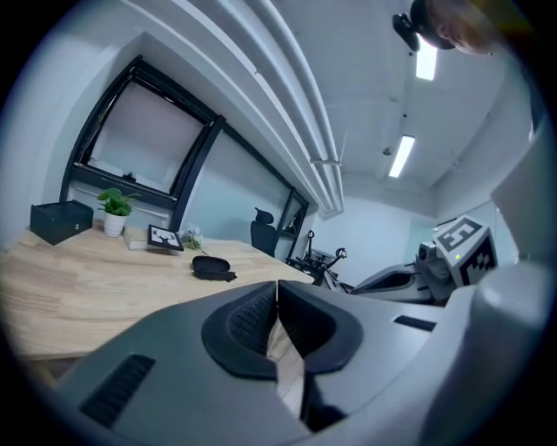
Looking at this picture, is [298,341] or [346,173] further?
[346,173]

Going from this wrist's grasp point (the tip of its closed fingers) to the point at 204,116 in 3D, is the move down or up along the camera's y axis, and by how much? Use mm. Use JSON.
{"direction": "up", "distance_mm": 958}

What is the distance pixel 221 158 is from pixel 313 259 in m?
2.692

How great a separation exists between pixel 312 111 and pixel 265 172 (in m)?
1.056

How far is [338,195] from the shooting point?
2.734 meters

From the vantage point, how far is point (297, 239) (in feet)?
10.614

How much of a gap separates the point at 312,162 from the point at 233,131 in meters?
1.078

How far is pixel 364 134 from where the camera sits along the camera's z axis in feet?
6.788

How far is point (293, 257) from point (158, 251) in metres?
2.990

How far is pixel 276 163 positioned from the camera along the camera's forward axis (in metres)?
1.743

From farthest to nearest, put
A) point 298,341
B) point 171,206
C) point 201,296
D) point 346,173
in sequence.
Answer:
point 346,173, point 171,206, point 201,296, point 298,341

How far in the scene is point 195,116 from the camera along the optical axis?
84.3cm

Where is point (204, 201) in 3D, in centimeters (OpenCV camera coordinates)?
(-73.4, -18.9, 121.4)

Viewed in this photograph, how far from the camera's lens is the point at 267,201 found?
2055mm

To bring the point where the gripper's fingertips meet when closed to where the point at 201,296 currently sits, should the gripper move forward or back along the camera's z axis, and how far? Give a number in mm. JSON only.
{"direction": "forward", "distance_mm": 219}

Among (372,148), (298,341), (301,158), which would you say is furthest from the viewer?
(372,148)

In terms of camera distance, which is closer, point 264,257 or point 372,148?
point 264,257

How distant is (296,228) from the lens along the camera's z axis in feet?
10.637

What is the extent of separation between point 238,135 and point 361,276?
4.033 metres

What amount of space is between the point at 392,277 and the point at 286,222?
108.16 inches

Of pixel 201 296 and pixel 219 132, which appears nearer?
pixel 201 296

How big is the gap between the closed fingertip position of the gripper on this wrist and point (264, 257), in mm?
954

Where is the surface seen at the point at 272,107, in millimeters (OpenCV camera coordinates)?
(-49, -1057, 1005)

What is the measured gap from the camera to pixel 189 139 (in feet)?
3.057

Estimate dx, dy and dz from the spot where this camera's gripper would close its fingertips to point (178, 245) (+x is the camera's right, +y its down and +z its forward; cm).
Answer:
(-44.7, 5.7, 38.6)

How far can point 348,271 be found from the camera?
3191 millimetres

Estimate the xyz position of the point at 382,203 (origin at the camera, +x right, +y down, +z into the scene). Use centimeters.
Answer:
(299.6, -48.8, 317.2)
